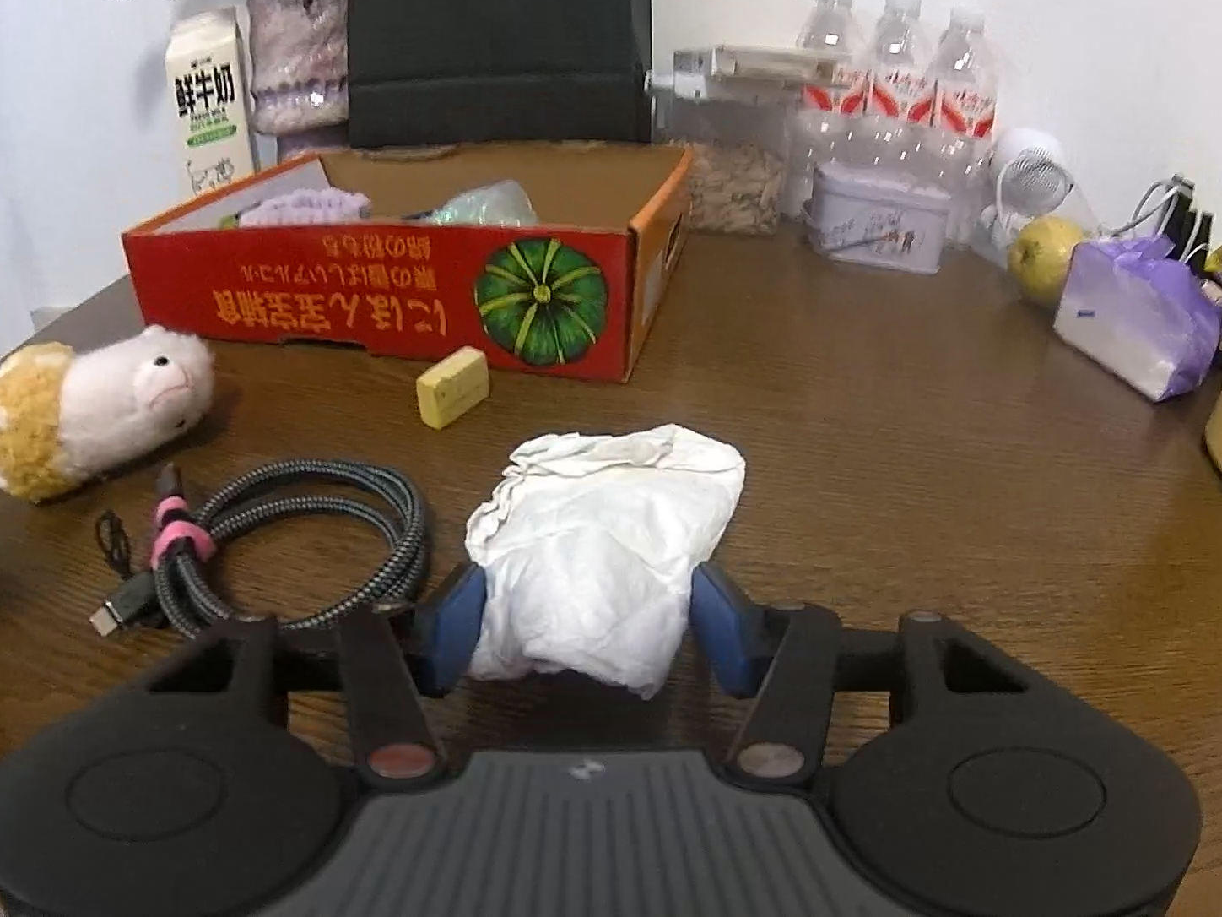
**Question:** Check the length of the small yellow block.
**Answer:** approximately 1.4 in

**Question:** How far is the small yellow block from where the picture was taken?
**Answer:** approximately 9.7 in

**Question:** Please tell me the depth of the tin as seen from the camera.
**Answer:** approximately 16.3 in

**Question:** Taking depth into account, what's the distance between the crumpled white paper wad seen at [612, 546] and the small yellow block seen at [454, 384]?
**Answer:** approximately 5.3 in

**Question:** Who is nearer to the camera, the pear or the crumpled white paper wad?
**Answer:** the crumpled white paper wad

